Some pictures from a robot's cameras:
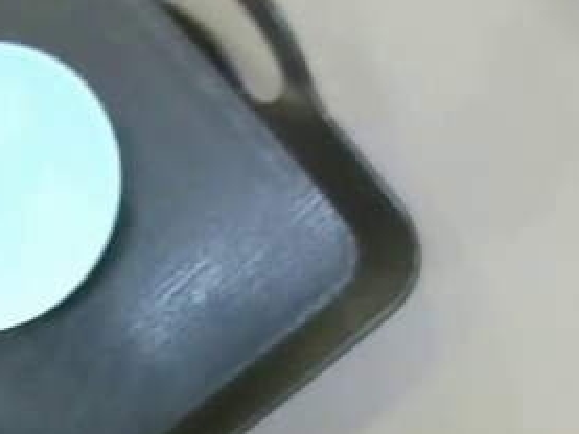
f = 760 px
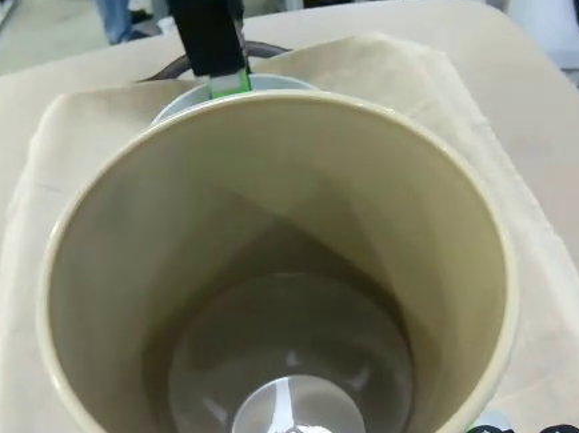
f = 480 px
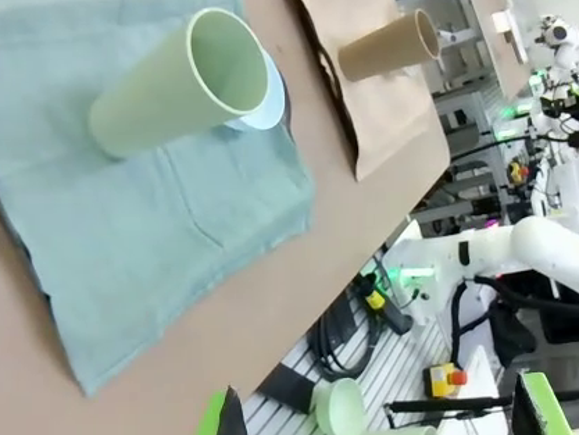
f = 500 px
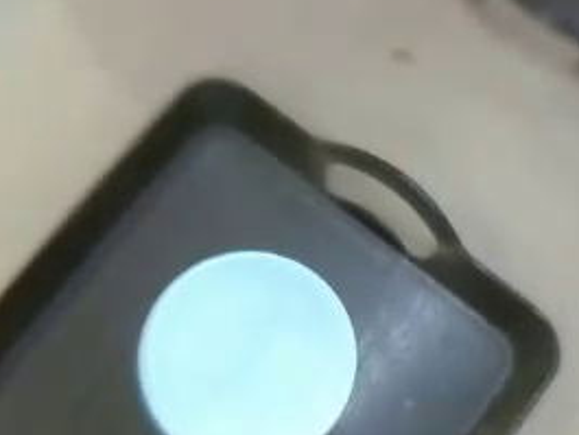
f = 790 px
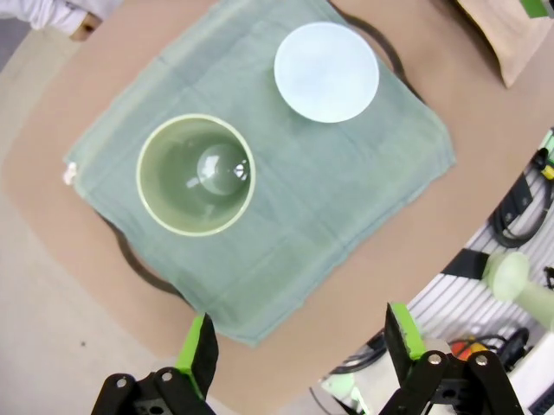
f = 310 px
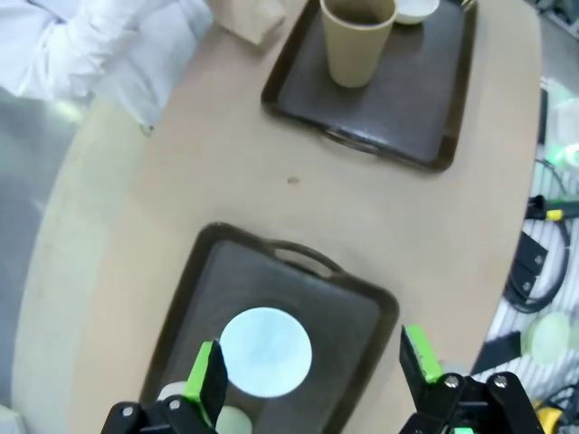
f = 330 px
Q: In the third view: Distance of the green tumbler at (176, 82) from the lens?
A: 347 millimeters
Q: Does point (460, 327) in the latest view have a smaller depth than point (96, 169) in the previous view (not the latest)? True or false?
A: false
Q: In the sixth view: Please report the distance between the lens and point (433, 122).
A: 446 millimeters
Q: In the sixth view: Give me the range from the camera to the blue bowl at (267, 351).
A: 381 millimeters
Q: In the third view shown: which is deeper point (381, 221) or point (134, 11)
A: point (381, 221)
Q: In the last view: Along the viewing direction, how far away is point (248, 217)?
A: 455 millimeters
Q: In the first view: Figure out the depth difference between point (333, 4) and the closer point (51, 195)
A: 75 millimeters
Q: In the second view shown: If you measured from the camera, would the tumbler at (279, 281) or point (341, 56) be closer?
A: the tumbler at (279, 281)
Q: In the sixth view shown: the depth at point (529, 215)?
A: 542 millimeters
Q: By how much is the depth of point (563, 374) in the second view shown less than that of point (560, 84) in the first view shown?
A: 150 millimeters
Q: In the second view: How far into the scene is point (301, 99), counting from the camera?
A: 120 millimeters
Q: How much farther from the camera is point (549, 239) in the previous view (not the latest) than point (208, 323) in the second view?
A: 419 millimeters
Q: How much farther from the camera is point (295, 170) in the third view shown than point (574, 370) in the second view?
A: 447 millimeters
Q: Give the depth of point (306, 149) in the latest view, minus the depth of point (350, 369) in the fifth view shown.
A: -89 millimeters
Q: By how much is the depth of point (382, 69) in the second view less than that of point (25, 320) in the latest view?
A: 988 millimeters
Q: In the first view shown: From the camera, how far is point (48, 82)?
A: 280 millimeters
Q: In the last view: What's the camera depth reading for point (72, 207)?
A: 1383 millimeters
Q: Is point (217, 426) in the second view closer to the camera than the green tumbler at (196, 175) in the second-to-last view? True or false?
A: true
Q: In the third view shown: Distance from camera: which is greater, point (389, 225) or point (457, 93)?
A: point (457, 93)
